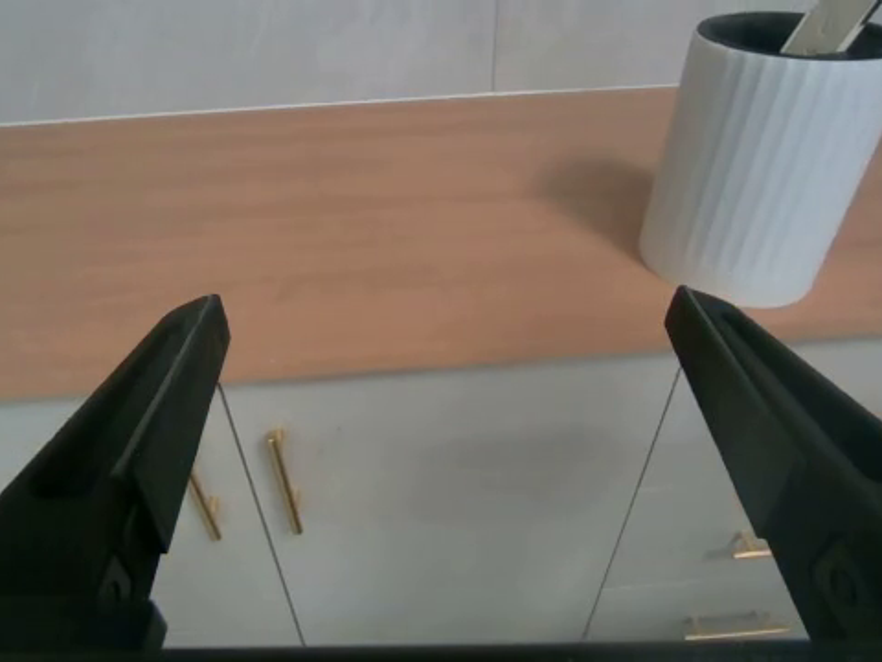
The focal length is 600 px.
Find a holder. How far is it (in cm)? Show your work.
Location: (776, 157)
Edge pixels: (678, 95), (861, 181)
Span in pixels = sqrt((861 - 678)^2 + (181 - 95)^2) = 202 px
Physical span ≈ 14.0 cm
Depth = focal length * physical span / span in pixels = 600 * 14.0 / 202 = 41.6 cm
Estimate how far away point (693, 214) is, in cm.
45.5
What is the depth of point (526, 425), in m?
0.513
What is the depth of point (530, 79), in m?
0.894
